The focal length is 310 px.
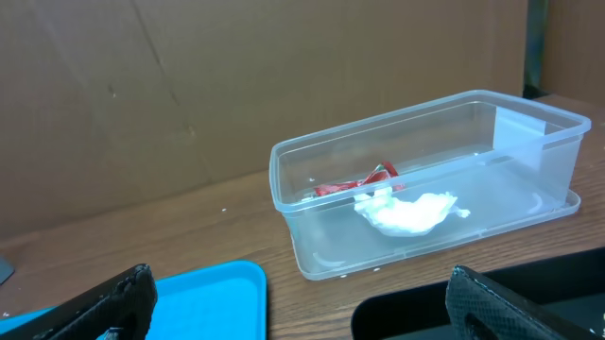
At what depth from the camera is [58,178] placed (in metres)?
0.607

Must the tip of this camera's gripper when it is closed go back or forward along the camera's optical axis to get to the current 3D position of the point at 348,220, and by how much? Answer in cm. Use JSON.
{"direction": "forward", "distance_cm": 20.8}

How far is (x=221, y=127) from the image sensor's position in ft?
1.945

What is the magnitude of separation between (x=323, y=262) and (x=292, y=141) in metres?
0.183

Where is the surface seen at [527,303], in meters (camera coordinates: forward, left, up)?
(0.068, -0.051, -0.030)

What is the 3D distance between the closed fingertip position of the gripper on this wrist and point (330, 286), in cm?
25.3

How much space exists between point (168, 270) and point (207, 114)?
0.951 feet

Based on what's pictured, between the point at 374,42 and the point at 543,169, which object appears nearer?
the point at 543,169

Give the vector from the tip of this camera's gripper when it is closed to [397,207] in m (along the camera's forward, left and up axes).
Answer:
(0.215, -0.099, -0.004)

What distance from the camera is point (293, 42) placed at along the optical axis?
53.9 centimetres

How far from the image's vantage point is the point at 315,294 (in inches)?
12.74

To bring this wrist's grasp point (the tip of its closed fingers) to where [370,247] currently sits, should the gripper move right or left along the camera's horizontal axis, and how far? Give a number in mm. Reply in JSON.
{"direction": "right", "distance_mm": 75}

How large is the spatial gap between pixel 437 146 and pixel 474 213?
181 millimetres

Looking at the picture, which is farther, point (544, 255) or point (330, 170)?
point (330, 170)

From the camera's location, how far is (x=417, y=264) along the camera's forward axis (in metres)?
0.323

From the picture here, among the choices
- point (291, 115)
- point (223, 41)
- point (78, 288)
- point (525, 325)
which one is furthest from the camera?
point (291, 115)

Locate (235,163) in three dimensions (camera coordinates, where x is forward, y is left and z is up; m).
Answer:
(0.630, 0.131, 0.010)

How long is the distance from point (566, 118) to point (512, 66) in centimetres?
35.9

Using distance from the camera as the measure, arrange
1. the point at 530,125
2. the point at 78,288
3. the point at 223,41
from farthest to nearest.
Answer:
the point at 223,41 > the point at 78,288 > the point at 530,125

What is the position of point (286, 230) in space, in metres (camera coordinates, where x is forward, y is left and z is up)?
(0.437, 0.018, -0.088)

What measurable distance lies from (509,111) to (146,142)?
0.602 m

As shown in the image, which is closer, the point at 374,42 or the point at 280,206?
the point at 280,206

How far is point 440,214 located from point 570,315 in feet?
0.414

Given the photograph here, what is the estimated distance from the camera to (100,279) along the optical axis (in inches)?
17.53

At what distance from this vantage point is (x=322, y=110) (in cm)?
59.9

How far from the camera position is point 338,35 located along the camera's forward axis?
21.29 inches

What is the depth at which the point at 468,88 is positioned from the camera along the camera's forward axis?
0.610m
